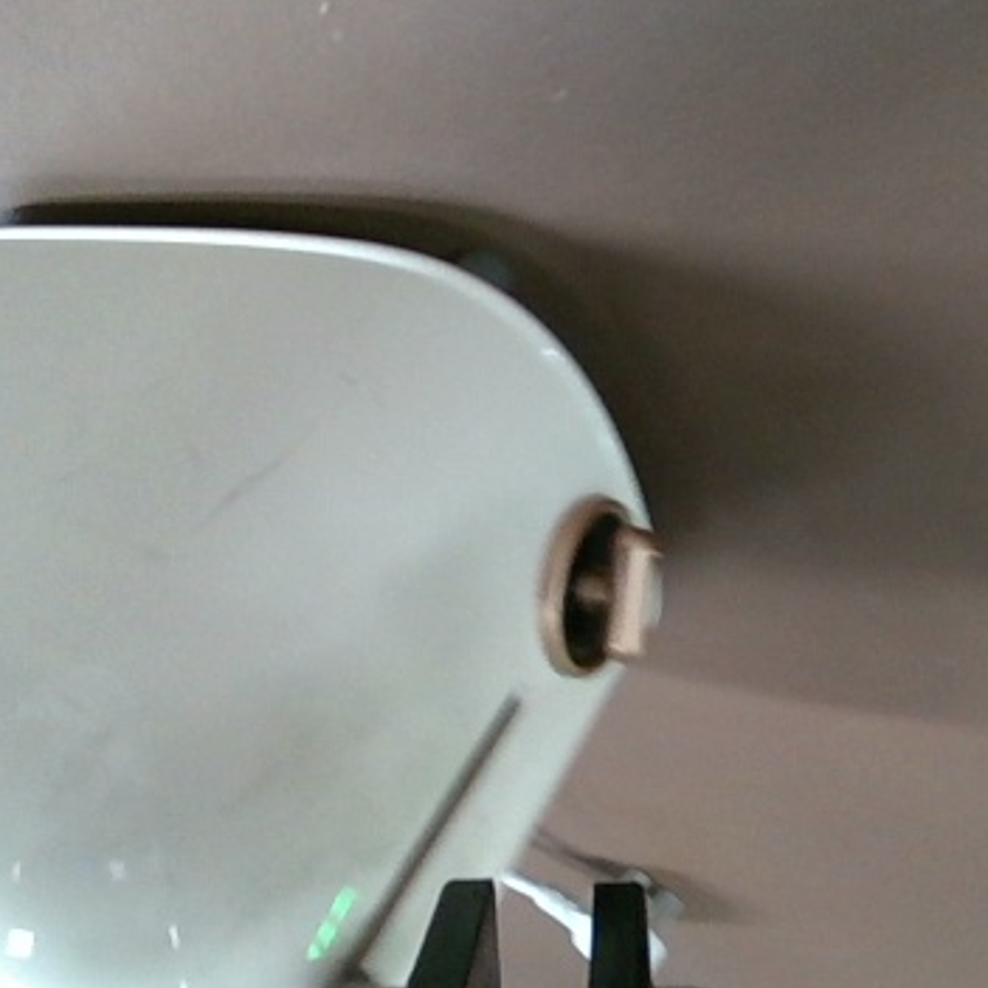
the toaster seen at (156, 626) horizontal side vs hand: left
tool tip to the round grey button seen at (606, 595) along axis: 3 in
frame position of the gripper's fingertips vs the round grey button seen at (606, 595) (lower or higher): lower
